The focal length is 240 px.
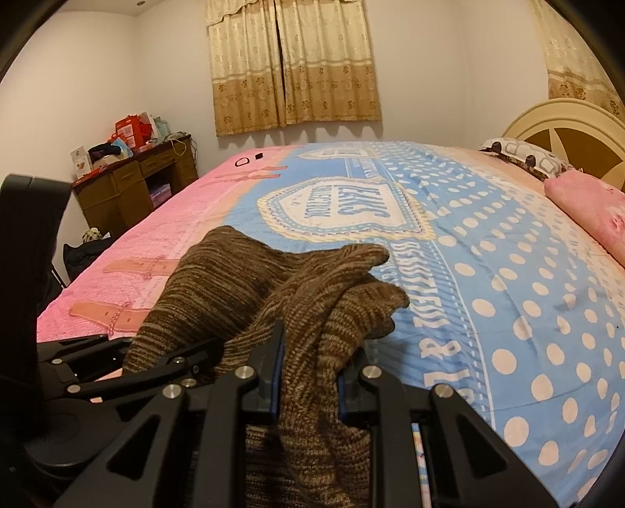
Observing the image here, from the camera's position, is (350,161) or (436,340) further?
(350,161)

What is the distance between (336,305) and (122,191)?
5.820ft

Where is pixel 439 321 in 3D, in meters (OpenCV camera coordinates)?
(0.135, 0.055, 0.208)

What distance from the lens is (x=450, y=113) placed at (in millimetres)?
1551

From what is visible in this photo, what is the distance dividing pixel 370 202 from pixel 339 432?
0.440 meters

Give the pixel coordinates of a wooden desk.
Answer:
(137, 184)

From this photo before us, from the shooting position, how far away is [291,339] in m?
0.105

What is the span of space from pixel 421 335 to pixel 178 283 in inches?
8.29

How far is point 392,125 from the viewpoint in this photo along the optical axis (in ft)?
5.796

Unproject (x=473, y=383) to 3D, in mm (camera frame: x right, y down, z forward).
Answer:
(144, 99, 148)

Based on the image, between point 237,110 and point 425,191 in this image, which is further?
point 237,110

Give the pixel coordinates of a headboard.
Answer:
(566,125)

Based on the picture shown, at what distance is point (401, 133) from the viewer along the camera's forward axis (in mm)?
1795

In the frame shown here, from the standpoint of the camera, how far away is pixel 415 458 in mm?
39

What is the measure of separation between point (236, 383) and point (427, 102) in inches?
93.98

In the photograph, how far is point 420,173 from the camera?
600mm

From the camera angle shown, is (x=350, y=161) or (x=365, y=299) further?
(x=350, y=161)

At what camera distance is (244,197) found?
545 millimetres

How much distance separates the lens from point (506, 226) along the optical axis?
337 mm
